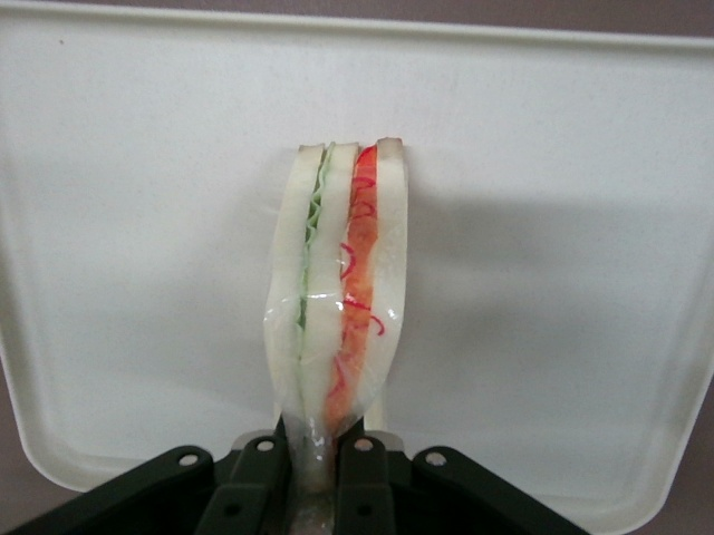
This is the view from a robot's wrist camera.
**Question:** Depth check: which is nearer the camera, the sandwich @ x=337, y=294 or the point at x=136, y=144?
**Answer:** the sandwich @ x=337, y=294

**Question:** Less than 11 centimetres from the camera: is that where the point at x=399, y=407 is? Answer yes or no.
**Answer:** no

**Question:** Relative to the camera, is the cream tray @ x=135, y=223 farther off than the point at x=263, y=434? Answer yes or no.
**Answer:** yes

